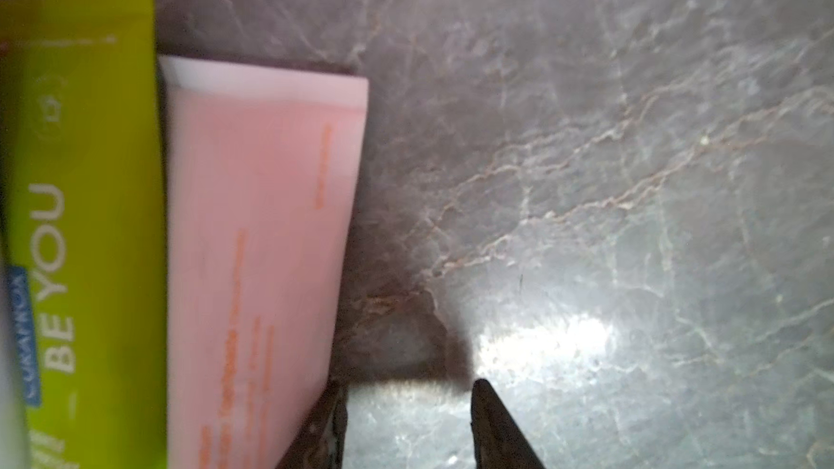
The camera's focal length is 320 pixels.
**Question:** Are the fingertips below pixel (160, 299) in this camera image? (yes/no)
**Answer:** Yes.

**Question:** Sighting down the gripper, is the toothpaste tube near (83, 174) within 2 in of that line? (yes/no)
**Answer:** No.

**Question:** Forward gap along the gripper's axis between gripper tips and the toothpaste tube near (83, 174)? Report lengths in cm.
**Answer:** The toothpaste tube near (83, 174): 0.5 cm.

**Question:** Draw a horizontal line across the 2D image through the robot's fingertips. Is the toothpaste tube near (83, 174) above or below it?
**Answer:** In the 2D image, the toothpaste tube near (83, 174) is above the robot's fingertips.

